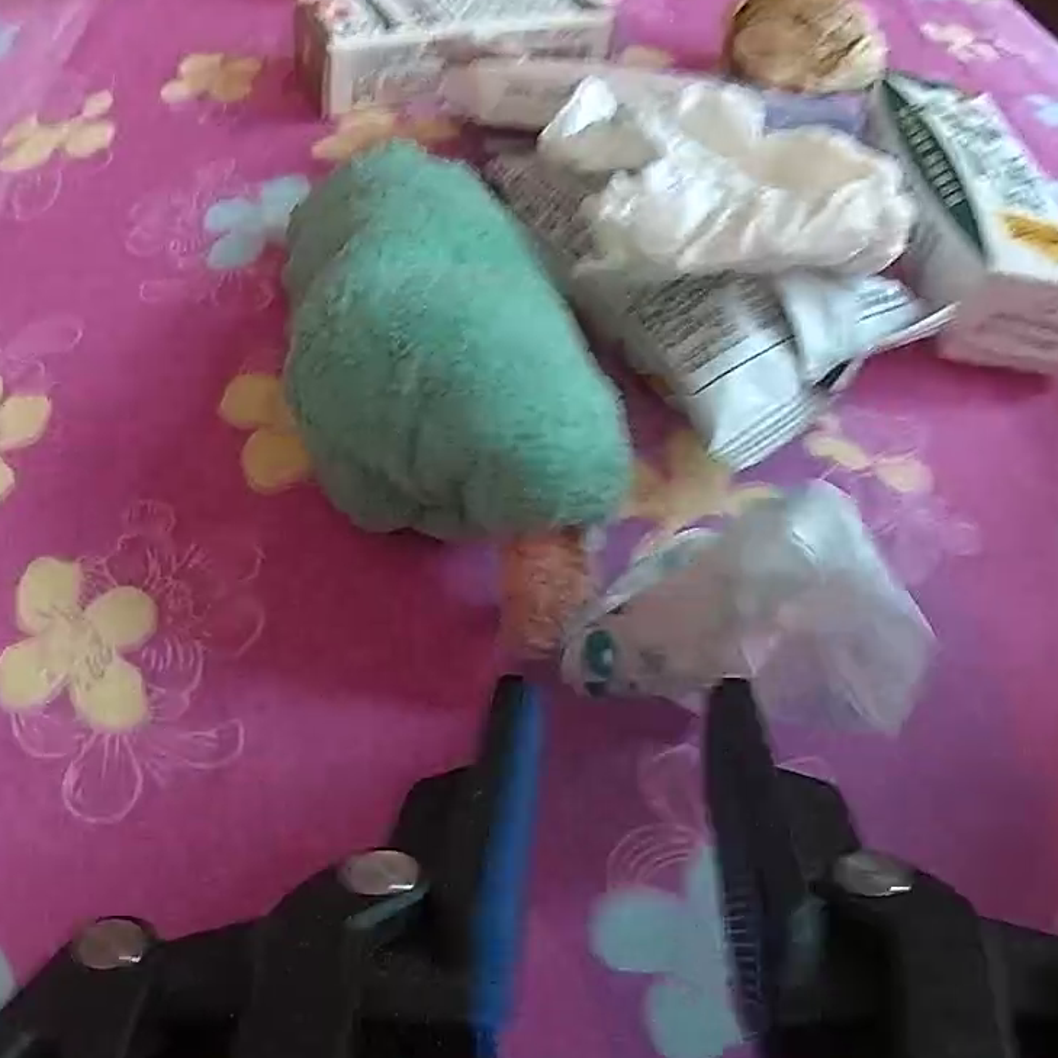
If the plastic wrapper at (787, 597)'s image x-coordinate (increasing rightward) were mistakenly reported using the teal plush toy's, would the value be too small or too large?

too small

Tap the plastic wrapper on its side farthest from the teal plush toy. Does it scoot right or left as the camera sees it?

left

